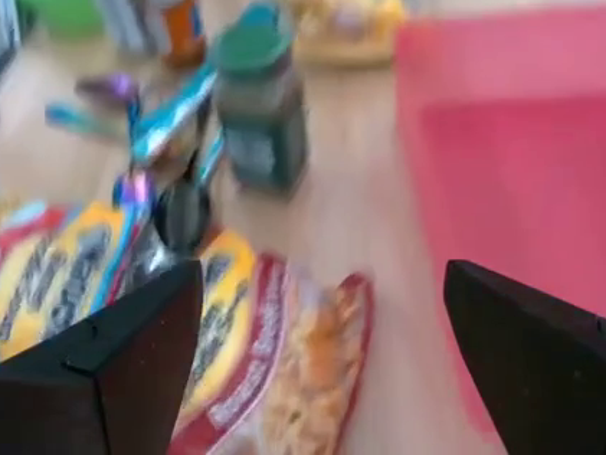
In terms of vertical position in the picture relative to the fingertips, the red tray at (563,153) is further up.
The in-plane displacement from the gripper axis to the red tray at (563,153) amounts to 18.0 centimeters to the right and 2.5 centimeters down.
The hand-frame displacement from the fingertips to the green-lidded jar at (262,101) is 1.9 centimeters to the left, 1.6 centimeters up and 15.9 centimeters forward.
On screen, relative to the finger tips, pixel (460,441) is lower.
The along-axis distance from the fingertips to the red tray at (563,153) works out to 20.6 centimeters.
